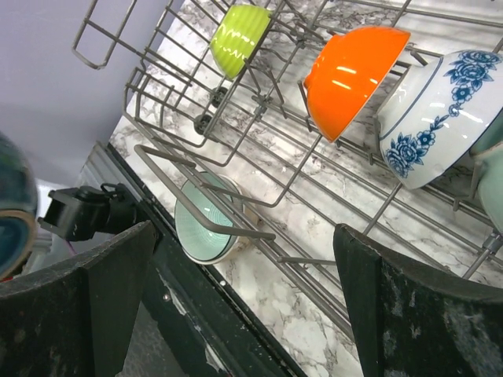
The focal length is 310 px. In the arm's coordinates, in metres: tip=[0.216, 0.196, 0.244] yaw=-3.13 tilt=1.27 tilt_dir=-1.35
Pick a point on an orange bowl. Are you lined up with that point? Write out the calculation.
Orange bowl: at (355, 60)
Going straight down, the gripper lands at: (374, 266)
Offset right in the image ≈ 0.043 m (as if seen from straight overhead; perspective puts the point's pixel left of the landing spot)
Offset up in the image ≈ 0.156 m
Image right, in the arm's axes = (cos(yaw), sin(yaw)) = (cos(-3.13), sin(-3.13)) = (-1.000, -0.012)
Image up, in the arm's axes = (-sin(yaw), cos(yaw)) = (0.012, -1.000)
Move = offset right * image right + offset up * image up = 0.043 * (-1.000, -0.012) + 0.156 * (0.012, -1.000) = (-0.041, -0.157) m
Goal = tip + move = (0.216, 0.196) + (-0.041, -0.157) = (0.175, 0.039) m
Distance to move = sqrt((-0.041)^2 + (-0.157)^2) = 0.162 m
Lined up (within 0.02 m)? 0.162 >= 0.02, so no
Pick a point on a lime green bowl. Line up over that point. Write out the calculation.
Lime green bowl: at (240, 31)
Going straight down, the gripper lands at: (374, 266)
Offset right in the image ≈ -0.095 m
Offset up in the image ≈ 0.289 m
Image right, in the arm's axes = (cos(yaw), sin(yaw)) = (cos(-3.13), sin(-3.13)) = (-1.000, -0.012)
Image up, in the arm's axes = (-sin(yaw), cos(yaw)) = (0.012, -1.000)
Move = offset right * image right + offset up * image up = -0.095 * (-1.000, -0.012) + 0.289 * (0.012, -1.000) = (0.098, -0.288) m
Goal = tip + move = (0.216, 0.196) + (0.098, -0.288) = (0.314, -0.092) m
Distance to move = sqrt(0.098^2 + (-0.288)^2) = 0.304 m
Lined up to begin with (within 0.02 m)? 0.304 >= 0.02, so no
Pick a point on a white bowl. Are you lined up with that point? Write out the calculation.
White bowl: at (442, 105)
Going straight down, the gripper lands at: (374, 266)
Offset right in the image ≈ 0.094 m
Offset up in the image ≈ 0.088 m
Image right, in the arm's axes = (cos(yaw), sin(yaw)) = (cos(-3.13), sin(-3.13)) = (-1.000, -0.012)
Image up, in the arm's axes = (-sin(yaw), cos(yaw)) = (0.012, -1.000)
Move = offset right * image right + offset up * image up = 0.094 * (-1.000, -0.012) + 0.088 * (0.012, -1.000) = (-0.093, -0.089) m
Goal = tip + move = (0.216, 0.196) + (-0.093, -0.089) = (0.123, 0.107) m
Distance to move = sqrt((-0.093)^2 + (-0.089)^2) = 0.129 m
Lined up (within 0.02 m)? 0.129 >= 0.02, so no
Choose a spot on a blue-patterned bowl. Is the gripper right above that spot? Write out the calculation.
Blue-patterned bowl: at (18, 188)
Going straight down, the gripper lands at: (374, 266)
Offset right in the image ≈ -0.118 m
Offset up in the image ≈ 0.030 m
Image right, in the arm's axes = (cos(yaw), sin(yaw)) = (cos(-3.13), sin(-3.13)) = (-1.000, -0.012)
Image up, in the arm's axes = (-sin(yaw), cos(yaw)) = (0.012, -1.000)
Move = offset right * image right + offset up * image up = -0.118 * (-1.000, -0.012) + 0.030 * (0.012, -1.000) = (0.118, -0.029) m
Goal = tip + move = (0.216, 0.196) + (0.118, -0.029) = (0.334, 0.167) m
Distance to move = sqrt(0.118^2 + (-0.029)^2) = 0.122 m
Lined up (within 0.02 m)? 0.122 >= 0.02, so no
